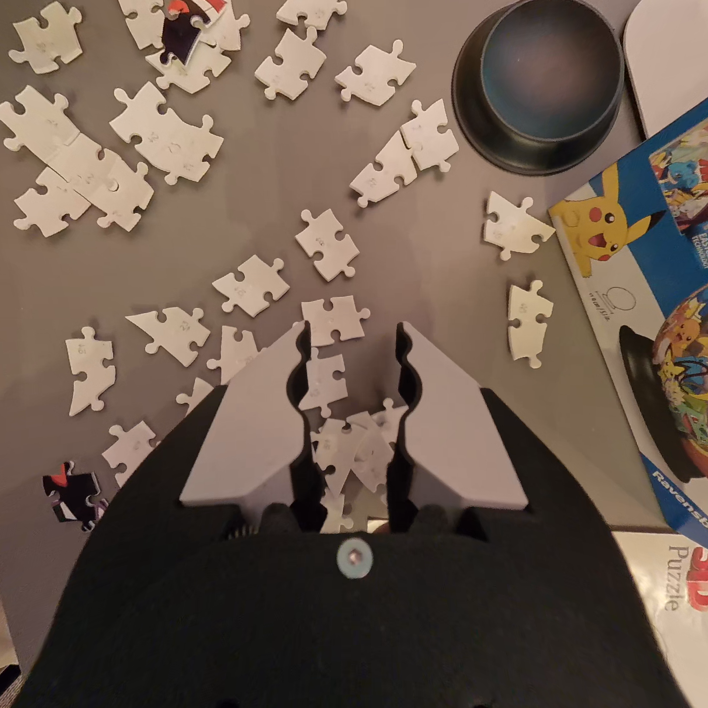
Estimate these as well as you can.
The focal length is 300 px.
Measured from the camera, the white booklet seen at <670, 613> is 17 cm away.
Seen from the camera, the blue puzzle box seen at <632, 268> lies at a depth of 13 cm.
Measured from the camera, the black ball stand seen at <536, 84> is 15 cm away.
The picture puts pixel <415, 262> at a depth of 16 cm.
